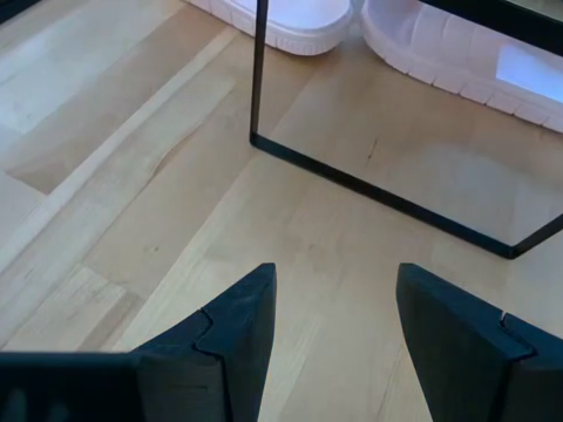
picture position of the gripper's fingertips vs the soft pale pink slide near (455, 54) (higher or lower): lower
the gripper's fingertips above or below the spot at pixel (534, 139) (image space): below
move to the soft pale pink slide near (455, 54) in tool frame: right by 125 mm / up by 74 mm / forward by 246 mm
